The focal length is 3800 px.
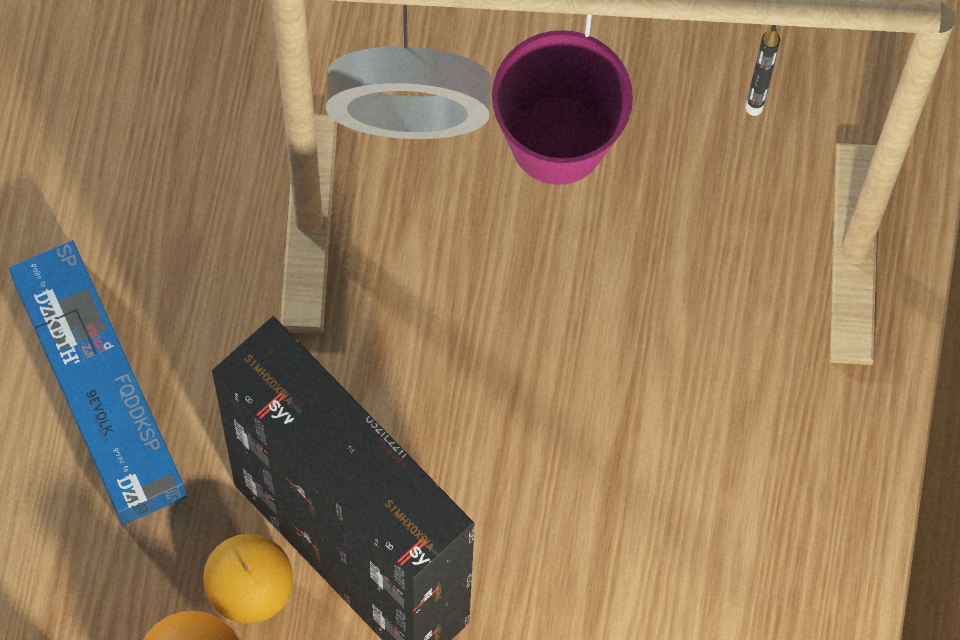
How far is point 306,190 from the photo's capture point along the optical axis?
2.582 m

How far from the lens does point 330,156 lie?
8.826ft

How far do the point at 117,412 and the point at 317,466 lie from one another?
0.312 m

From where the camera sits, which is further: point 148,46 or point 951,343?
point 951,343

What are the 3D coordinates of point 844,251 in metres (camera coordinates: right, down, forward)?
(0.255, -0.048, 2.664)

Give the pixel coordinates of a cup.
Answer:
(561, 104)

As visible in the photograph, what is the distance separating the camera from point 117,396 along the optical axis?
2.610m

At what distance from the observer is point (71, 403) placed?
2.608 m

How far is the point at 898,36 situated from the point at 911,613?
96.1cm

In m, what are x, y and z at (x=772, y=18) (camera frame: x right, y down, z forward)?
(0.172, -0.177, 2.233)

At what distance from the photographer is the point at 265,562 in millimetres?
2563

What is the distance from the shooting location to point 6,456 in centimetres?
263.7

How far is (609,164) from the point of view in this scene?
270.4 cm

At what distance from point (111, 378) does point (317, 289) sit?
6.30 inches

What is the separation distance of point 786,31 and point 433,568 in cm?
59.1

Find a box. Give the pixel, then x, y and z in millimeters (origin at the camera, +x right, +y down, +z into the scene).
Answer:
(344, 490), at (-83, 104, 2330)

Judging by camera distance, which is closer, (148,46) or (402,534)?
(402,534)

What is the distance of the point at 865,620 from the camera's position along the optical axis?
8.571 feet

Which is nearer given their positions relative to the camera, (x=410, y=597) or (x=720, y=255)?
(x=410, y=597)
